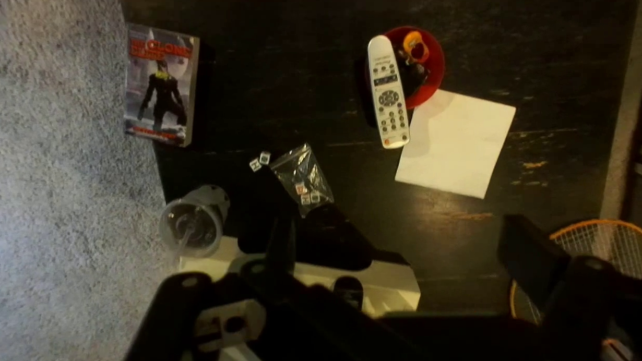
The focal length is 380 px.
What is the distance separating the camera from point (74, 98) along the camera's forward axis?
3.587 feet

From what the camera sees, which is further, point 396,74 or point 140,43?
point 140,43

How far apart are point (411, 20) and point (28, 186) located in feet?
3.951

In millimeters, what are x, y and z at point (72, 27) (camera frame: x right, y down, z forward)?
(-665, -410, 1040)

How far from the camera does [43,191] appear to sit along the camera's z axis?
117.8 centimetres

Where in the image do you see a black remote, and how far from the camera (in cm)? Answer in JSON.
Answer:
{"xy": [348, 289], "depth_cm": 63.8}

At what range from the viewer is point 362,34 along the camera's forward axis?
0.608 metres

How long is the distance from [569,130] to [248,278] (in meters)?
0.699

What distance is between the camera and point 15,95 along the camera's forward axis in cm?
109.1

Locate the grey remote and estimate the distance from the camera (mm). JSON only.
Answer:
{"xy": [390, 93], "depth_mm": 570}

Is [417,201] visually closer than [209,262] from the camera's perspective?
No

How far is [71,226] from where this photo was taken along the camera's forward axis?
1214 millimetres

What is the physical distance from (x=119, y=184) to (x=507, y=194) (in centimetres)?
106.1

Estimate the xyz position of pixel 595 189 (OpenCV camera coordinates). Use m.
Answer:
(0.488, 0.015, 0.675)

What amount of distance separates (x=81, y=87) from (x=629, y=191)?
1316 millimetres

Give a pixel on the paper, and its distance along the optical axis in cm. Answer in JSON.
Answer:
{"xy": [460, 145], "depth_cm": 65.9}

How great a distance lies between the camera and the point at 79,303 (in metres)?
1.307

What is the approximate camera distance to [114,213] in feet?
3.934

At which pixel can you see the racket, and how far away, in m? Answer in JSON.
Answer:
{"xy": [606, 243], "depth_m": 0.719}

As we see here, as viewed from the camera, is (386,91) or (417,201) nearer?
(386,91)

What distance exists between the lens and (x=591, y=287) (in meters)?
0.098

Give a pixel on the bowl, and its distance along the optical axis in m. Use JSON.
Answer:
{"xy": [434, 72], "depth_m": 0.584}

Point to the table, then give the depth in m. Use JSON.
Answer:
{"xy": [302, 88], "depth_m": 0.640}
